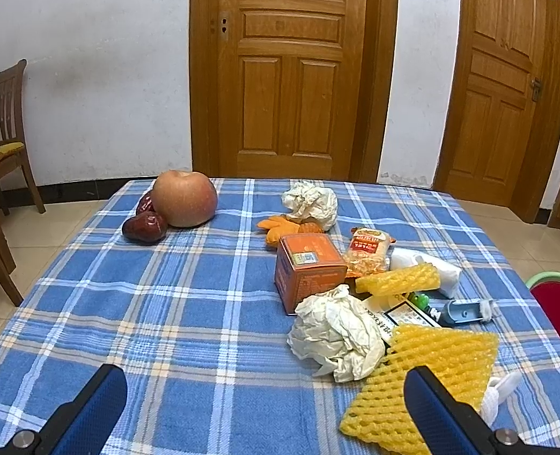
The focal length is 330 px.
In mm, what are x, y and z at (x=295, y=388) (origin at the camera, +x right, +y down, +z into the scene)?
(11, 105, 198)

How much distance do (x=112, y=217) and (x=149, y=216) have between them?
9.6cm

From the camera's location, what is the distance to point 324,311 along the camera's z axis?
0.204 metres

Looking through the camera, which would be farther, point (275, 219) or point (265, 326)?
point (275, 219)

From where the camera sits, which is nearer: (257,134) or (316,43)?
(316,43)

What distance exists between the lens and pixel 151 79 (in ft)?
4.652

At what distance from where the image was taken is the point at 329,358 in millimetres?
200

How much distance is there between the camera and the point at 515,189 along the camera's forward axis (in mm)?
1988

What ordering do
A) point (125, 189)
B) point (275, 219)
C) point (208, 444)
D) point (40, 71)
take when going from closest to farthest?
point (208, 444) → point (275, 219) → point (125, 189) → point (40, 71)

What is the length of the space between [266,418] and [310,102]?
5.803ft

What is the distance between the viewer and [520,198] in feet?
6.370

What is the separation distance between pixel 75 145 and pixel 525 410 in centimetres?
198.7

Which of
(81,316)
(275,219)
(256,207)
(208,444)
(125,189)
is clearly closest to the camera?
(208,444)

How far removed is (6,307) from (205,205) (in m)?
1.197

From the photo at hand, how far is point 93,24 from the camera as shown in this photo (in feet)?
4.021

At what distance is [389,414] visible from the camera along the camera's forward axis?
0.158 meters

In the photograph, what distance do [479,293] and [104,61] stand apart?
1753mm

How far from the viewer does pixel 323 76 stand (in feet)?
5.456

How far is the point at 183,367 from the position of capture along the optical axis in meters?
0.207

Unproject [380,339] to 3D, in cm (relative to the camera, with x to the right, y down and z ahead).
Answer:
(6.6, 7.2, 19.9)

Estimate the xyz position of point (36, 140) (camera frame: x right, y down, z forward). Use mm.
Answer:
(-1384, -557, 1481)

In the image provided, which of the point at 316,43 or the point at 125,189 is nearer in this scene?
the point at 125,189

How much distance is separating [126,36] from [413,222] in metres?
1.573
